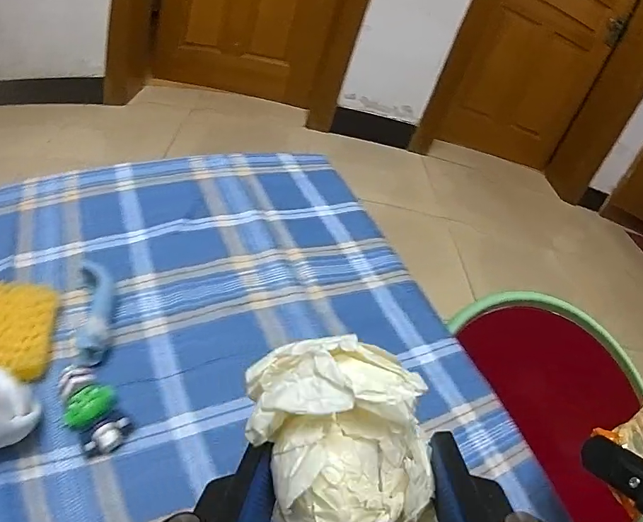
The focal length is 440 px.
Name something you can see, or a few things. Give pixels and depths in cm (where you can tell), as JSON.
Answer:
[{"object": "bin", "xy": [548, 394]}, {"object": "green toy", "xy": [92, 408], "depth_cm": 17.7}, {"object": "blue plaid table", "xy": [223, 259], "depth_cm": 29.4}]

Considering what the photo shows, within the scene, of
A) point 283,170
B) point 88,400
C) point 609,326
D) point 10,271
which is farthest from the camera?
point 609,326

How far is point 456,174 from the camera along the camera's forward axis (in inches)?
71.73

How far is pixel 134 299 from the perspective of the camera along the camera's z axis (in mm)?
253

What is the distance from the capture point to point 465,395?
0.251 m

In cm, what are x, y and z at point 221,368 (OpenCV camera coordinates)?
(-5.6, 5.8, 23.1)

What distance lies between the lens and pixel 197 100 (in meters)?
1.792

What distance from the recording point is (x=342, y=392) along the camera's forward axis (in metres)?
0.102

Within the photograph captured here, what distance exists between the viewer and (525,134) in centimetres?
204.9

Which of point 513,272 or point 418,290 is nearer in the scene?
point 418,290

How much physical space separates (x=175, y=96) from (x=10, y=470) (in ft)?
6.269

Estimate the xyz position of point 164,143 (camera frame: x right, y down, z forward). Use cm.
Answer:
(-57.0, -43.8, 147.9)

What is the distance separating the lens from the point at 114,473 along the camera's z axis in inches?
6.82

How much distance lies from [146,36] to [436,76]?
4.176ft

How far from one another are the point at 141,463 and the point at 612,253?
217.0 cm

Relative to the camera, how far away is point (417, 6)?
1.432 metres

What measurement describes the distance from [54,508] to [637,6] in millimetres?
2558

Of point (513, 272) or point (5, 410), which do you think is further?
point (513, 272)
